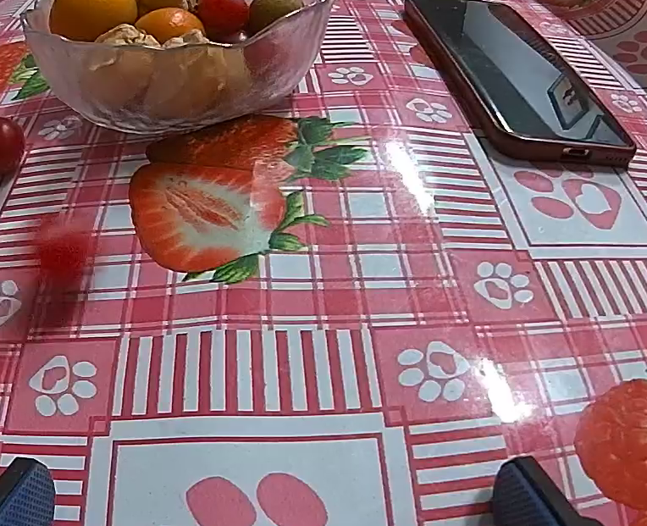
Prompt: Which lies at the greater depth: the surface at (239, 469) or the phone at pixel (518, 74)?
Response: the phone at pixel (518, 74)

Prompt: Which lies at the greater depth: the surface at (326, 51) or the surface at (234, 279)?
Response: the surface at (326, 51)

Prompt: Along the viewing direction, how far away is the surface at (464, 424)? Round it. Say it as you would aloud.
Response: twelve centimetres

